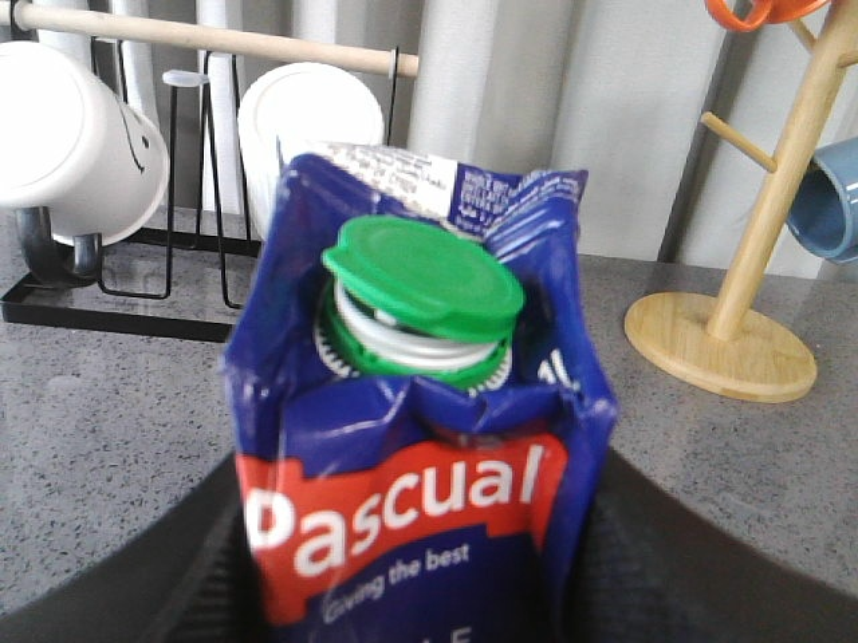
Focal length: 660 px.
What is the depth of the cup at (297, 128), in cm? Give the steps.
Actual span ≈ 7.8 cm
Edges: (246, 170), (358, 79)
Apparent span = sqrt((358 - 246)^2 + (170 - 79)^2) = 144 px
Depth = focal length * actual span / apparent span = 660 * 7.8 / 144 = 35.8 cm
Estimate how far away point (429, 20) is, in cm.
52.8
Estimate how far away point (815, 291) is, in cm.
60.8
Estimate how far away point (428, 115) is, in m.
0.555
